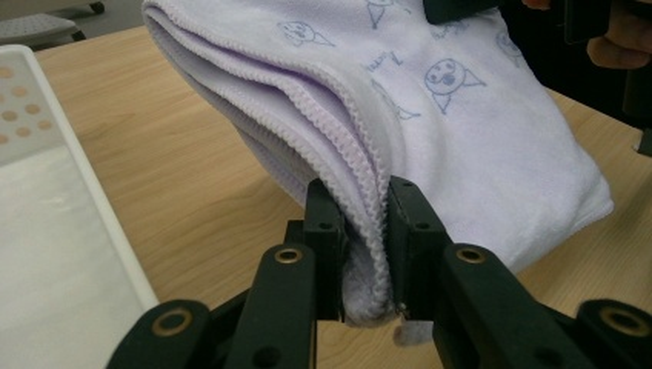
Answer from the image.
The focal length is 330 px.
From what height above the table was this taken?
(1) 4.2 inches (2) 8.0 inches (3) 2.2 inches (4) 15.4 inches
2
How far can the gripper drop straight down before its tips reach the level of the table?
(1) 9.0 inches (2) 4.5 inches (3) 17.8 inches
2
